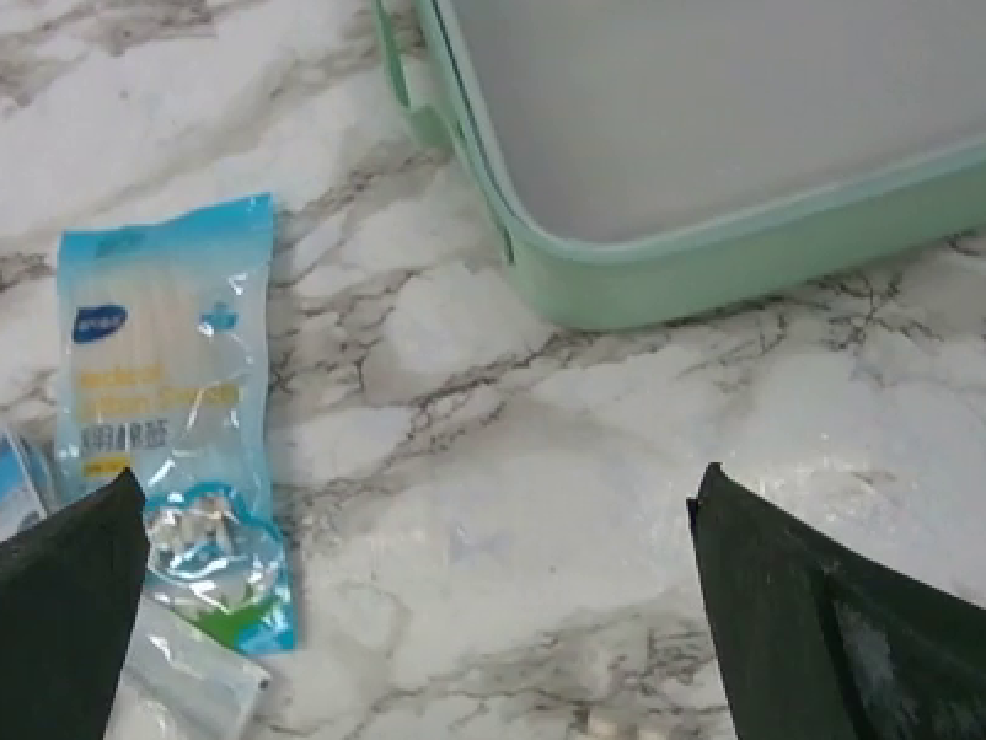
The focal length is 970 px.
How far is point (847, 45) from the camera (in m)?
0.362
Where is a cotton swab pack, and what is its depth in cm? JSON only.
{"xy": [163, 387], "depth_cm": 36.0}
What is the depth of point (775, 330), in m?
0.344
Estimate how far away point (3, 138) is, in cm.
41.5
